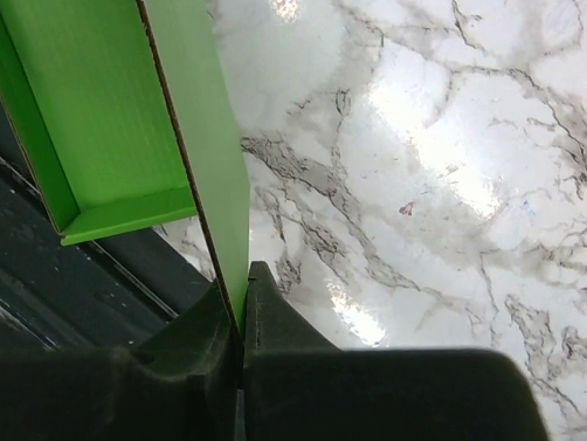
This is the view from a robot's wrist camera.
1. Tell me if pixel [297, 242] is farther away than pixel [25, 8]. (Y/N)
Y
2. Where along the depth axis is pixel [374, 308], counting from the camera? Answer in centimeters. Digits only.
27.1
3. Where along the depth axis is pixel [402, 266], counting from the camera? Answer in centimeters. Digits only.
26.5
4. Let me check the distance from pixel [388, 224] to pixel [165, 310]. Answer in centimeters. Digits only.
13.9
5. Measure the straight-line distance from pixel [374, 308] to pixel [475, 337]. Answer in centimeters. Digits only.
6.3
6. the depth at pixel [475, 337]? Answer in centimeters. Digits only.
27.7
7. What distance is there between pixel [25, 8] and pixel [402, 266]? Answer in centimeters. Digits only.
21.9
